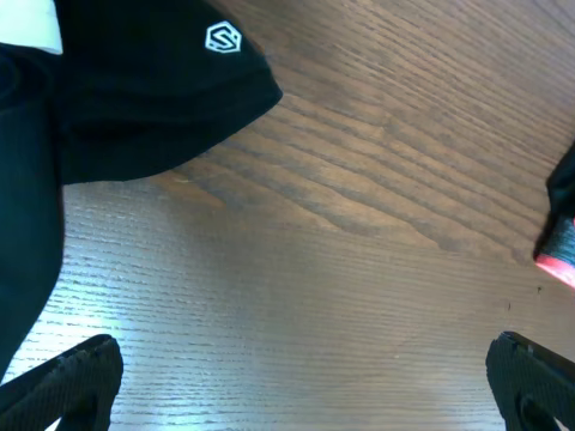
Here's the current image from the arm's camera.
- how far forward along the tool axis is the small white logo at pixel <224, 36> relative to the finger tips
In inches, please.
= 5.5
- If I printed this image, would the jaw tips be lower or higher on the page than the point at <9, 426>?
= higher
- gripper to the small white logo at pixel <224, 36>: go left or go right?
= left
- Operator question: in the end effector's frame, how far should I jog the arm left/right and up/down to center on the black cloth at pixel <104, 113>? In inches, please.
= left: 3.4 and up: 1.5
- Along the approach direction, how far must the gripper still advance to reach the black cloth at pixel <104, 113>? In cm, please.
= 10.0
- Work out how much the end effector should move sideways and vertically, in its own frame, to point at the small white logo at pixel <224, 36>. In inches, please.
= left: 1.6 and up: 2.7
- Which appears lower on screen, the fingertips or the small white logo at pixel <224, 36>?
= the fingertips
